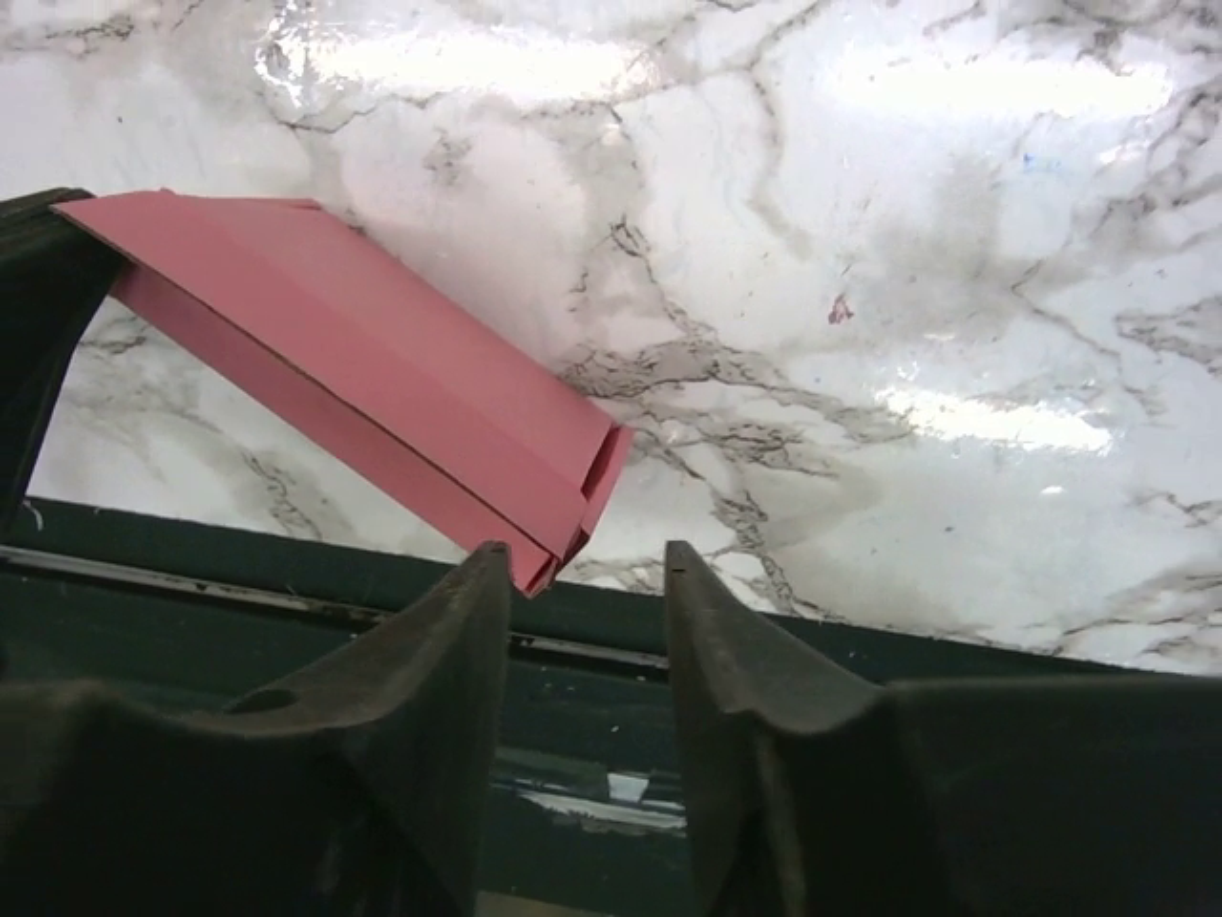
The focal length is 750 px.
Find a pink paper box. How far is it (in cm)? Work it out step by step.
Position in the image: (273, 291)
Opposite edges: (136, 193), (595, 523)
Size in the image = √((595 − 136)² + (523 − 193)²) = 565 px
Actual size ≈ 12.8 cm
Depth = focal length × actual size / size in the image = 750 × 12.8 / 565 = 17.0 cm
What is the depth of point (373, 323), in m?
0.19
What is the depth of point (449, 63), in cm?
22.2
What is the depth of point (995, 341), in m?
0.23
